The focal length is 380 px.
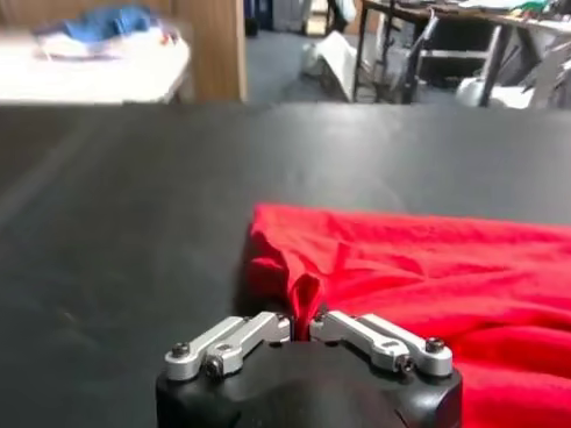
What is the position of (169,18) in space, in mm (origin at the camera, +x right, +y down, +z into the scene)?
(-354, -596, 1154)

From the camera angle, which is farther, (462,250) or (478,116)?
(478,116)

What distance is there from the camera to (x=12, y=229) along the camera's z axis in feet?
0.933

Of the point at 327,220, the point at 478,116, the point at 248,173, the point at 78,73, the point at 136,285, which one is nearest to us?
the point at 136,285

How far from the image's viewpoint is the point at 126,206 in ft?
1.039

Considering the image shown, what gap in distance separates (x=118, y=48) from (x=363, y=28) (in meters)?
2.619

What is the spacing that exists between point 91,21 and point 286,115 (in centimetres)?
57.4

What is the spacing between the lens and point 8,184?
341 millimetres

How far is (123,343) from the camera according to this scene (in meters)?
0.204

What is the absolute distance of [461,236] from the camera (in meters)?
0.276

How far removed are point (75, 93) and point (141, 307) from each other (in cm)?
48.9

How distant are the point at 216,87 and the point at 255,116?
1.904 ft

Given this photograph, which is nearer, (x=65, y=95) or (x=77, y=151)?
(x=77, y=151)

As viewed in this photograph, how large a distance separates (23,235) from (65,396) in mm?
152

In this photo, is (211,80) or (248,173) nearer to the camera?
(248,173)

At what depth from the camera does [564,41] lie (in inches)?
51.04

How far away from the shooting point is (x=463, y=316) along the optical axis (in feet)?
0.763

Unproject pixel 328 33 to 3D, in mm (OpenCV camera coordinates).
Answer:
(428, -1798, 3799)

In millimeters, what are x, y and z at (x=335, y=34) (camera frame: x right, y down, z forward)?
(408, -1466, 3119)

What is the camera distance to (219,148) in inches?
16.42

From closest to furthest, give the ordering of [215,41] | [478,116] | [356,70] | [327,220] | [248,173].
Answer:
[327,220]
[248,173]
[478,116]
[215,41]
[356,70]

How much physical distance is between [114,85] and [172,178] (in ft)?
1.198

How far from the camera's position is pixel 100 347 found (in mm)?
201
